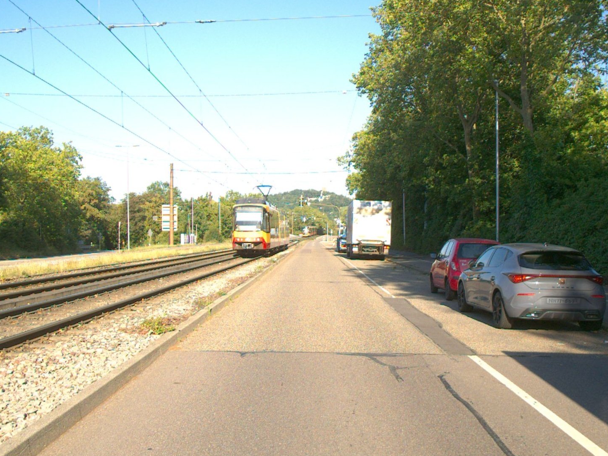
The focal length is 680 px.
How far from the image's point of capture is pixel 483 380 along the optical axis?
7440 mm

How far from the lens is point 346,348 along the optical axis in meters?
9.31

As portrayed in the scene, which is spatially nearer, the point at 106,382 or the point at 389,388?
the point at 106,382

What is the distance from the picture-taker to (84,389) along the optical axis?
6.12 m

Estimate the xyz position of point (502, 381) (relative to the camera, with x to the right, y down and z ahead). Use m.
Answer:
(2.12, 1.57, 7.31)

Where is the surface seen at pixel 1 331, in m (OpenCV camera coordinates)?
(-4.64, 1.52, 10.41)

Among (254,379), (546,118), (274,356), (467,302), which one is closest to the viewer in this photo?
(254,379)

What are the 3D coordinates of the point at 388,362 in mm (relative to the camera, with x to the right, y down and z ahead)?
(1039, 1583, 8422)

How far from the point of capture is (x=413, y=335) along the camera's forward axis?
1063 cm

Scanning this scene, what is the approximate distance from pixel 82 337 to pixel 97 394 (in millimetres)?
3472

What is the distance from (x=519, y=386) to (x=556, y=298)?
4.57 m

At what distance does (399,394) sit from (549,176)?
75.3ft

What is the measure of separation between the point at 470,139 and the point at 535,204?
12.2m

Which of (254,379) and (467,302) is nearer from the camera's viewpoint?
(254,379)

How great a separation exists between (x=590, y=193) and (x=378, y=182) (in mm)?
50350

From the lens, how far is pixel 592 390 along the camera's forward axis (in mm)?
7020

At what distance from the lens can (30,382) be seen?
21.6 feet

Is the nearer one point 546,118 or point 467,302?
point 467,302

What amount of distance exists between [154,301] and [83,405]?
31.0 feet

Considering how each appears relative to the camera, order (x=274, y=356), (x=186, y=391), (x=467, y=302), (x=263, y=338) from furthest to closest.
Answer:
(x=467, y=302) > (x=263, y=338) > (x=274, y=356) > (x=186, y=391)

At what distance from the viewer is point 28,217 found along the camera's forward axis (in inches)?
2761

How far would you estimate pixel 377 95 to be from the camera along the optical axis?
54.1 metres

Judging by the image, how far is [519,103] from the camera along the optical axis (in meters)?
34.7
